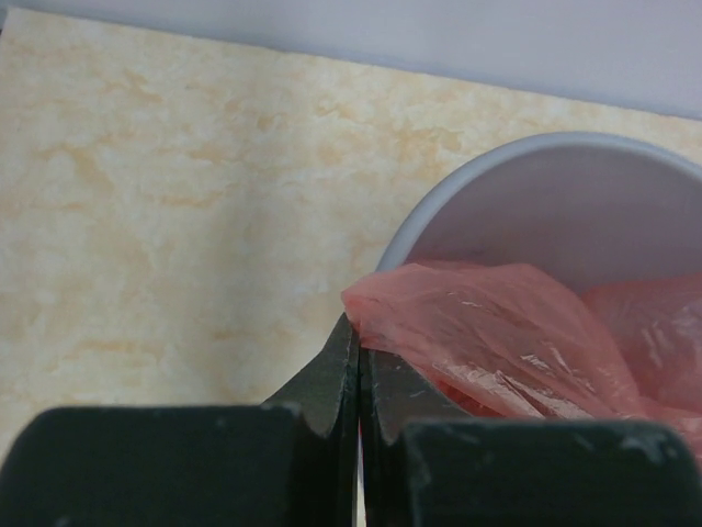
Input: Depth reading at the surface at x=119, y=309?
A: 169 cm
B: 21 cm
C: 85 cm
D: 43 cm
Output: D: 43 cm
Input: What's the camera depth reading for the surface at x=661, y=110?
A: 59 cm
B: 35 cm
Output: A: 59 cm
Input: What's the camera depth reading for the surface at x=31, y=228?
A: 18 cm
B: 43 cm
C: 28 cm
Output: B: 43 cm
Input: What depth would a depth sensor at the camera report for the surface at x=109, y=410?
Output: 3 cm.
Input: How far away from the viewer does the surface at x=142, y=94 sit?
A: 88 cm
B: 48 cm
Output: B: 48 cm
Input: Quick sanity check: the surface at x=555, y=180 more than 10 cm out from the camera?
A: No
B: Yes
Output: B: Yes
